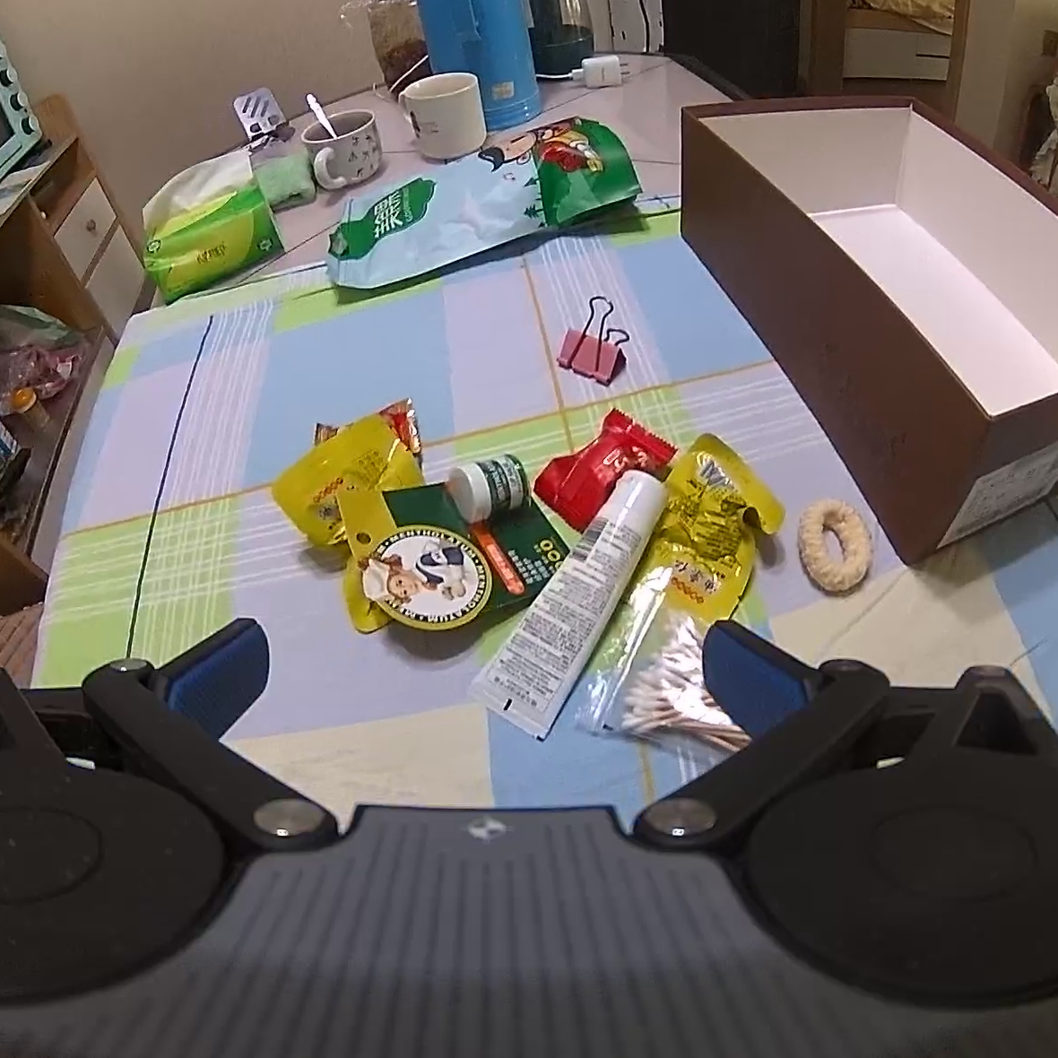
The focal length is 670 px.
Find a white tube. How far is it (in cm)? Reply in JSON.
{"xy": [530, 679], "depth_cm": 30.7}
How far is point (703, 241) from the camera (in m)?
0.48
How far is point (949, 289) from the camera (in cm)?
44.3
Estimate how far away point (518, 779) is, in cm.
28.3
